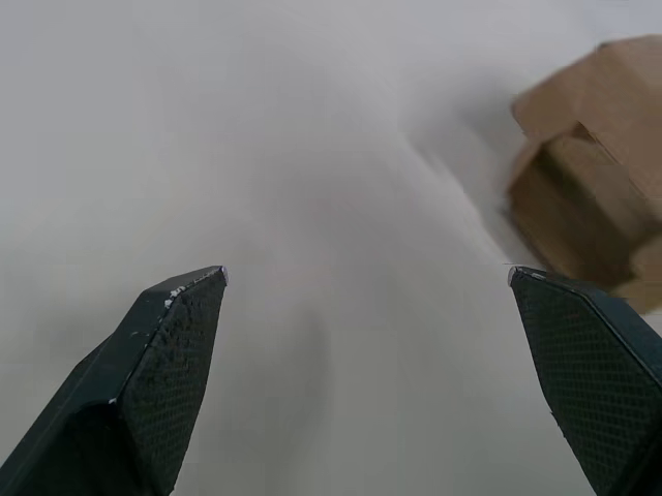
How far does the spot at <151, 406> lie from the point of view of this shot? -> Roughly 2.4 inches from the viewpoint.
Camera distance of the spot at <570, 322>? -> Estimated at 2.9 inches.
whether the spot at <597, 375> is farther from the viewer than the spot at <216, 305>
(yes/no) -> no
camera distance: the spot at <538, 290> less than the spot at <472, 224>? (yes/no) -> yes
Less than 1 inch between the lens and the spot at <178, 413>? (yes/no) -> no
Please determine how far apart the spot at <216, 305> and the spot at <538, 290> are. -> They're about 2.8 inches apart.
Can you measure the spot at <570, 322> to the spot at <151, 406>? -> It comes to 2.9 inches.
